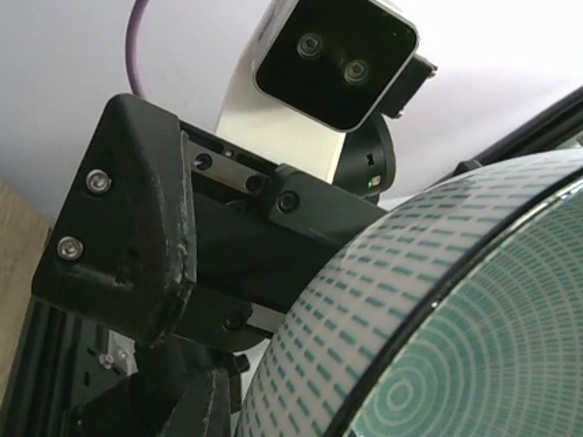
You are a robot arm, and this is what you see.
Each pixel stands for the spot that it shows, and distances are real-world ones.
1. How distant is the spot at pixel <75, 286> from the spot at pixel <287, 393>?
Roughly 88 mm.
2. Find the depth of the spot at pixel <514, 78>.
Roughly 753 mm.
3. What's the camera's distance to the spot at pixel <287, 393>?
Roughly 72 mm.
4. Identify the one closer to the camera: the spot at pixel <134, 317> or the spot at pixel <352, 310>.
The spot at pixel <352, 310>.
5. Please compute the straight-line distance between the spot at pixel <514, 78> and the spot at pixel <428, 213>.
Roughly 758 mm.
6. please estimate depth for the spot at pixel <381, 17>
Roughly 168 mm.
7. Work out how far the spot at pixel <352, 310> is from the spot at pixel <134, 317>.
Roughly 56 mm.
